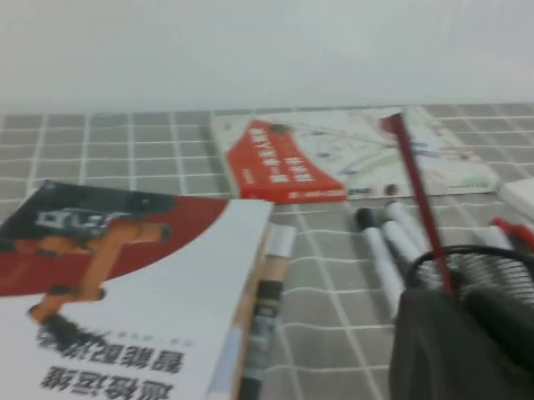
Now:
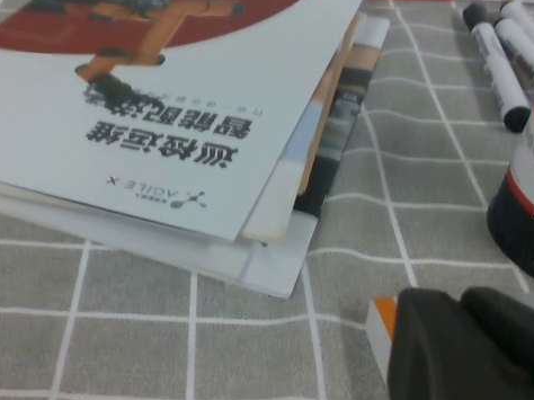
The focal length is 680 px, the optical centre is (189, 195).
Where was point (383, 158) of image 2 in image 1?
[298, 373]
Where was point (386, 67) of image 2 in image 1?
[295, 276]
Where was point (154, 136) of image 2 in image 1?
[100, 378]
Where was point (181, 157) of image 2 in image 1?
[125, 398]
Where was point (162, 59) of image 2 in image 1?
[103, 292]
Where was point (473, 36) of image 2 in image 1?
[364, 238]
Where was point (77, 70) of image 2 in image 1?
[29, 312]
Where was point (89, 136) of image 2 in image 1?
[43, 384]
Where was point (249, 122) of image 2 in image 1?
[181, 354]
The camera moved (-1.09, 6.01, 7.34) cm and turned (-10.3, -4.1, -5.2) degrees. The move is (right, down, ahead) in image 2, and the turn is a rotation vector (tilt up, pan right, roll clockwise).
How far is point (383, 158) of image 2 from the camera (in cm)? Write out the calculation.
In image 1: (298, 373)
Lens distortion: small
Without the rotation = (298, 373) rotated by (10.3, 4.1, 5.2) degrees = (333, 260)
Disparity in y = 260 − 158 = 102 px
Pixels from centre = 260 − 195 = 65 px
Depth = (focal length × move down − pixels from centre × move ahead) ÷ disparity = (680 × 6.01 − 65 × 7.34) ÷ 102 = (4086.8 − 477.1) ÷ 102 = 3609.7 ÷ 102 = 35.4 cm
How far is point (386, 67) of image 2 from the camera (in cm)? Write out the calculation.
In image 1: (295, 276)
Lens distortion: small
Without the rotation = (295, 276) rotated by (10.3, 4.1, 5.2) degrees = (342, 165)
Disparity in y = 165 − 67 = 98 px
Pixels from centre = 165 − 195 = -30 px
Depth = (focal length × move down − pixels from centre × move ahead) ÷ disparity = (680 × 6.01 − (-30) × 7.34) ÷ 98 = (4086.8 − (-220.2)) ÷ 98 = 4307 ÷ 98 = 43.9 cm
